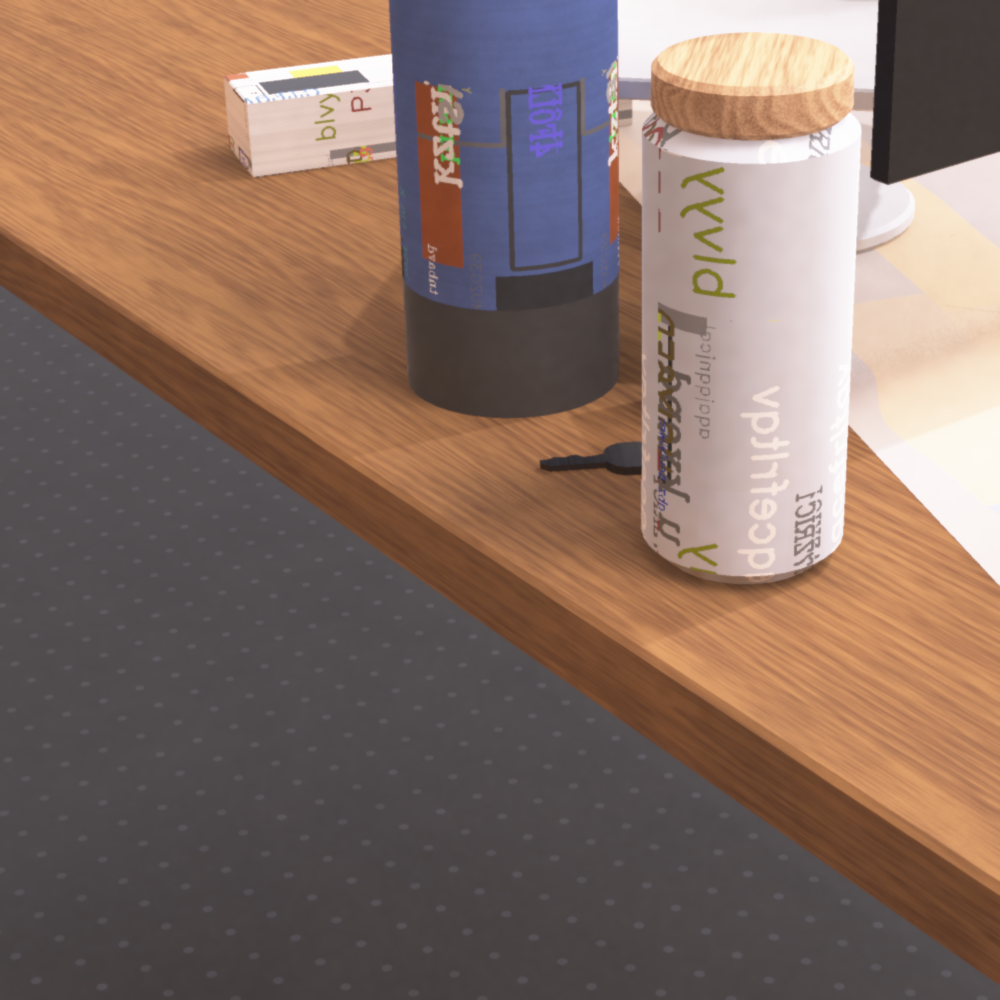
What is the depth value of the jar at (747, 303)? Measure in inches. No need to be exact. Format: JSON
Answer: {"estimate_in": 26}
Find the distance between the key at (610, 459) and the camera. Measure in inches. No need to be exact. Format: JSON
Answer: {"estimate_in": 30}
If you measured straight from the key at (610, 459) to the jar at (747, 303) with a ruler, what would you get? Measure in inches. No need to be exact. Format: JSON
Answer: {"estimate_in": 5}
